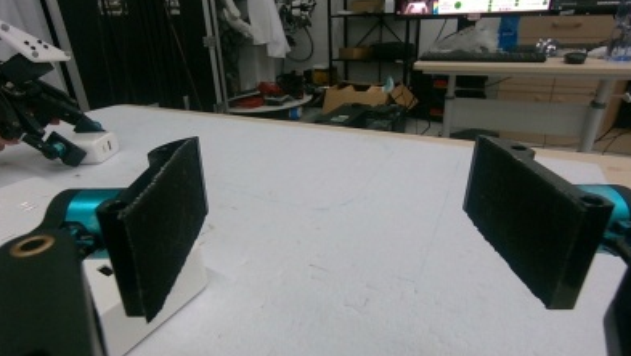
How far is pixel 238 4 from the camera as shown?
9.770ft

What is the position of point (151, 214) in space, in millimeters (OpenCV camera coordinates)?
(-36, 8, 75)

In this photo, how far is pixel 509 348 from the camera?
0.165 meters

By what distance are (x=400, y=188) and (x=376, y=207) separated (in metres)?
0.043

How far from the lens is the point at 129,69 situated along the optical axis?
131.1 centimetres

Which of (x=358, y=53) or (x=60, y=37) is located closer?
(x=60, y=37)

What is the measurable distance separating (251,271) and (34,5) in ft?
6.166

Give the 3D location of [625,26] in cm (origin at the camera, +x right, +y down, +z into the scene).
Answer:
(99.6, -48.9, 113.8)

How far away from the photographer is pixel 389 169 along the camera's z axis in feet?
1.175

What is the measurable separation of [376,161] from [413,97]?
253.0 centimetres

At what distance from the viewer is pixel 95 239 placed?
73mm

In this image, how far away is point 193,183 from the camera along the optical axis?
0.324 feet

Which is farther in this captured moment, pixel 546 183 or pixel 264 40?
pixel 264 40

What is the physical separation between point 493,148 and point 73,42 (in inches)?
81.81

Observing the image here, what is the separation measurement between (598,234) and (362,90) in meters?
2.782

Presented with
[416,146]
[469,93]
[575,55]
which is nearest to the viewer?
[416,146]

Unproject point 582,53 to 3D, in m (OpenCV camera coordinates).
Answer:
(0.903, -0.422, 1.191)

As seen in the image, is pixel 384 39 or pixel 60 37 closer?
pixel 60 37

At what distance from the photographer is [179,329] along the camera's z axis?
18.0 cm

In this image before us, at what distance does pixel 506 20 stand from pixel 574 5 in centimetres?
25.6

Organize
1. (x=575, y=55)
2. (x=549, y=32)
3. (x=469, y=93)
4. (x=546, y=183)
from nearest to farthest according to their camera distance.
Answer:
(x=546, y=183)
(x=575, y=55)
(x=549, y=32)
(x=469, y=93)

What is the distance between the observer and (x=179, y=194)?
0.089 meters

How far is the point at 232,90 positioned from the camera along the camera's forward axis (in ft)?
11.003
